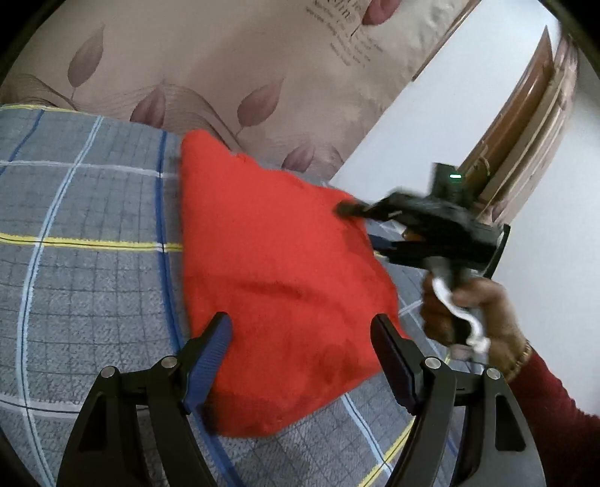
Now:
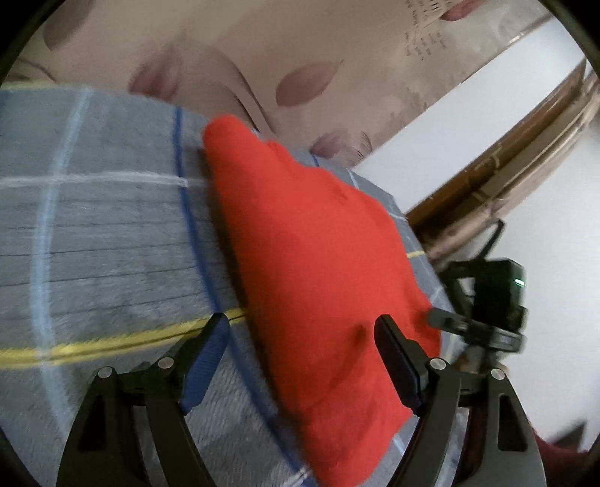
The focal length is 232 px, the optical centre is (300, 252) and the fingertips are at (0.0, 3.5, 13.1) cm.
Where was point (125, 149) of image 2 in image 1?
[123, 154]
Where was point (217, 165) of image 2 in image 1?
[187, 164]
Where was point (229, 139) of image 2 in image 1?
[198, 145]
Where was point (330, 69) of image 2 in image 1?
[276, 88]
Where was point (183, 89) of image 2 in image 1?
[168, 119]
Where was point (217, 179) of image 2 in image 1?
[186, 174]
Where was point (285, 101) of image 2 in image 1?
[246, 121]
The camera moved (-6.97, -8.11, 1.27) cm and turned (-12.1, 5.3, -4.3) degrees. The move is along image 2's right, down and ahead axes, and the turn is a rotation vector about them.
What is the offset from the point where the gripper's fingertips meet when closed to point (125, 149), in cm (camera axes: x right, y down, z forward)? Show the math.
Same point in image 1: (123, 154)
Lens distortion: too large to triangulate
Depth: about 12.5 cm
Right of the camera: about -13.4 cm
Down from the camera: about -7.9 cm
Offset = (right, down, depth) - fingertips = (-13.4, -7.9, 12.5) - (0.0, 3.5, 13.1) = (-13.4, -11.4, -0.6) cm
Between the fingers? no
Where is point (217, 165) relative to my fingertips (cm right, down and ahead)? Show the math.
Same point in image 1: (187, 164)
Lens distortion: too large to triangulate
Depth: about 14.9 cm
Right of the camera: about -5.9 cm
Down from the camera: about -6.2 cm
Offset = (right, down, depth) - fingertips = (-5.9, -6.2, 14.9) - (0.0, 3.5, 13.1) = (-5.9, -9.7, 1.8) cm
Between the fingers? no
